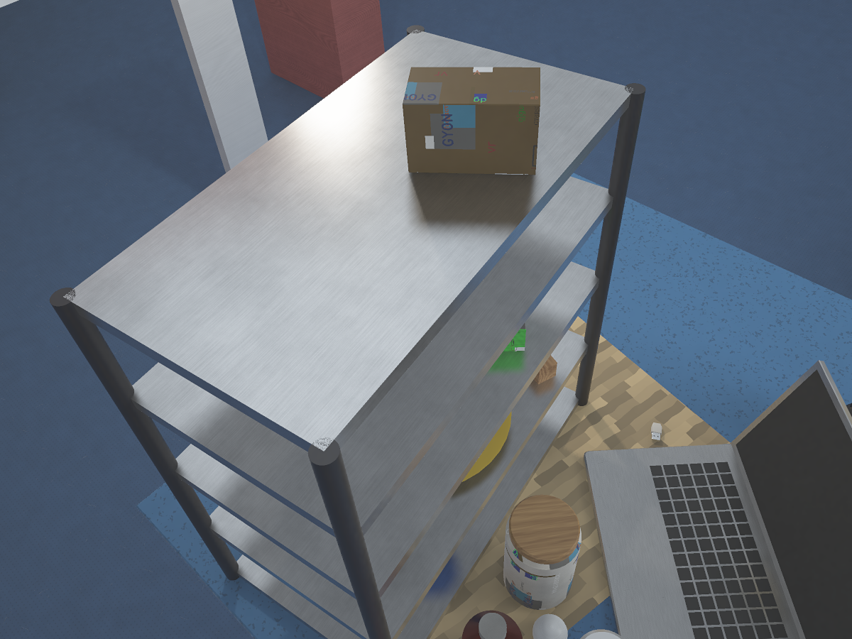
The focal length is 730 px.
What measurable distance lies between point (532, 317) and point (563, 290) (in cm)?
6.0

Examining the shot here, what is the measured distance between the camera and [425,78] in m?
0.643

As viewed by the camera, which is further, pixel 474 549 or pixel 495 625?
pixel 474 549

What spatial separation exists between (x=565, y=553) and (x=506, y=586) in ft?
0.497

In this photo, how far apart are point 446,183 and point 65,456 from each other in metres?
1.912

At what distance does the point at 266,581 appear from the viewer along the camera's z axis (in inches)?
38.05

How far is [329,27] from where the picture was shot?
303.2 cm

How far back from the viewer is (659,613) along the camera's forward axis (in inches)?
35.98

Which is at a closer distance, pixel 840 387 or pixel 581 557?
pixel 581 557

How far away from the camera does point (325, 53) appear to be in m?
3.161

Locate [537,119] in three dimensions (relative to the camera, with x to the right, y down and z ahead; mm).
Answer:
(94, -169, 615)

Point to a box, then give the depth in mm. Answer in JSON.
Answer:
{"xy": [472, 120], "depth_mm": 623}

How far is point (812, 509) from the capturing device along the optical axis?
2.947 feet

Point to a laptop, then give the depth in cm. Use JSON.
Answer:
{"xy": [734, 527], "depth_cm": 98.3}

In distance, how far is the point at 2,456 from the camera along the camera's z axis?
2.158m

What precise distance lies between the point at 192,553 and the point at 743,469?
30.84 inches

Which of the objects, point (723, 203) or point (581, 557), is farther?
point (723, 203)

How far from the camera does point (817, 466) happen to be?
0.901 m

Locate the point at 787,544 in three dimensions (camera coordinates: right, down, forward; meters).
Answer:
(0.460, 0.287, 0.930)
